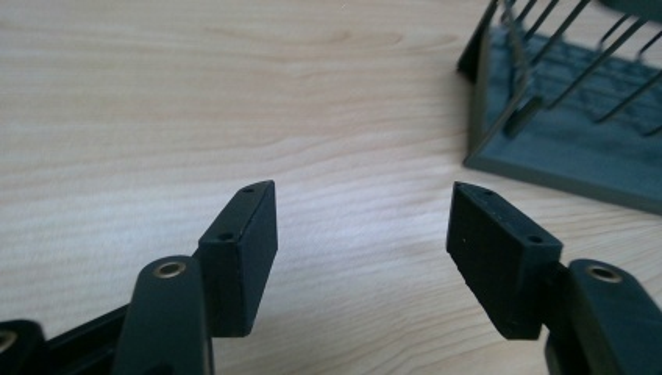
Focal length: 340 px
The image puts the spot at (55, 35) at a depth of 18.8 centimeters.
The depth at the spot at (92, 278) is 12.9 centimeters.
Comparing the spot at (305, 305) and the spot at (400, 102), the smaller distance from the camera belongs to the spot at (305, 305).
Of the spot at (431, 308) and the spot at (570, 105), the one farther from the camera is the spot at (570, 105).
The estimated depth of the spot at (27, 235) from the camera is 13.2 centimeters.
